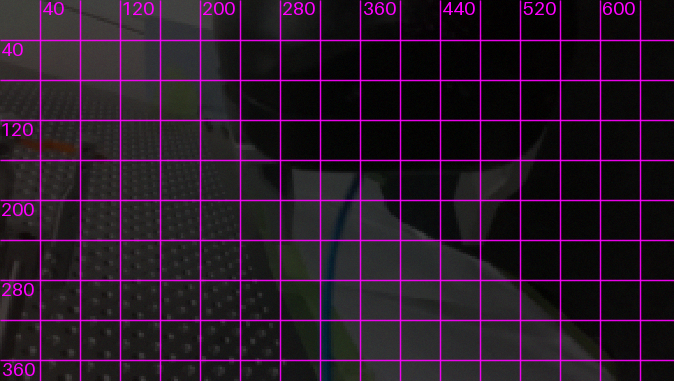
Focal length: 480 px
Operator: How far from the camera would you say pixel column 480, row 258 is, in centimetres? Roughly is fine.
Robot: 79
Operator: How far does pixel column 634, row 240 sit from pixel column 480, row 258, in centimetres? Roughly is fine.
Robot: 23
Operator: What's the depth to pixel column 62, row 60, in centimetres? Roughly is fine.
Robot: 95
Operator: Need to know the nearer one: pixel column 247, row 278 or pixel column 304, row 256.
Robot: pixel column 247, row 278
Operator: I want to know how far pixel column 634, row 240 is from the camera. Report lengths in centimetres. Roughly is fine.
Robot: 63
